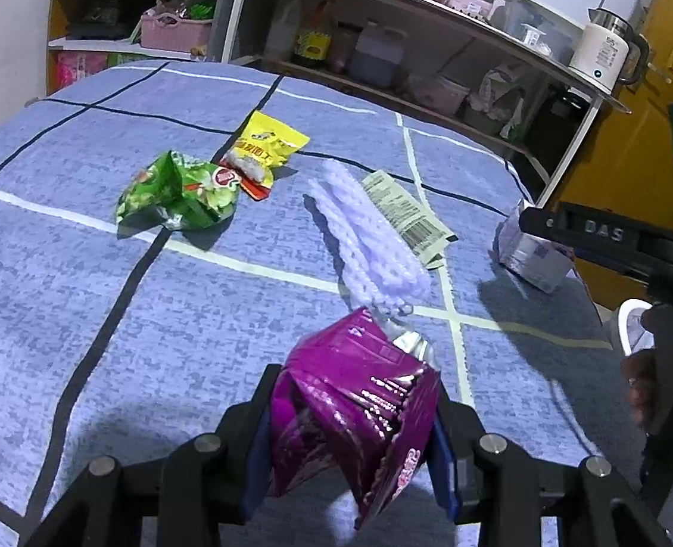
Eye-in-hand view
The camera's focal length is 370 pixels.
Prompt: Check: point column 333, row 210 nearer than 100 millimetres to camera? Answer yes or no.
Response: No.

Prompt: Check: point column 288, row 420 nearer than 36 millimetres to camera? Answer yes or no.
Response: No.

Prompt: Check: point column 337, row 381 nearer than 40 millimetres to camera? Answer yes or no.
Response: No.

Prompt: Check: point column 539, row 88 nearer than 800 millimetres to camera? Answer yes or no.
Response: No.

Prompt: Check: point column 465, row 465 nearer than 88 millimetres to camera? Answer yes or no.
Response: Yes.

